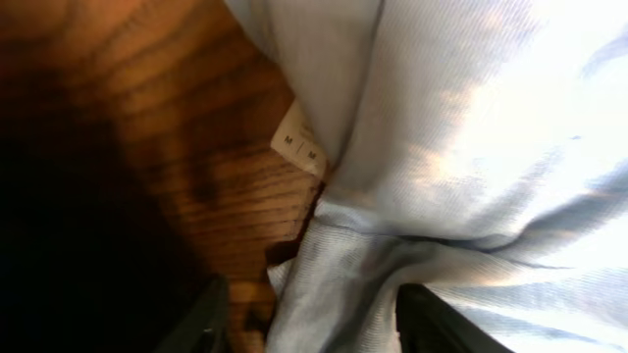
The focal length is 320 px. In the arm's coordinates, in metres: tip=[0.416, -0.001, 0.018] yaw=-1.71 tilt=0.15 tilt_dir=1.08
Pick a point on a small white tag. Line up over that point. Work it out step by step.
Small white tag: at (292, 142)
Spot straight below the gripper: (318, 256)
Error right in the image ~ -0.010 m
Error up in the image ~ 0.038 m
Image right, in the arm's axes = (cos(yaw), sin(yaw)) = (cos(-1.71), sin(-1.71)) = (-0.139, -0.990)
Image up, in the arm's axes = (-sin(yaw), cos(yaw)) = (0.990, -0.139)
Move = error right * image right + error up * image up = -0.010 * (-0.139, -0.990) + 0.038 * (0.990, -0.139) = (0.039, 0.005) m
Target = tip + move = (0.416, -0.001) + (0.039, 0.005) = (0.455, 0.004) m
Length of the move = sqrt(0.039**2 + 0.005**2) = 0.039 m
Lined up already (within 0.02 m)? 0.039 >= 0.02, so no
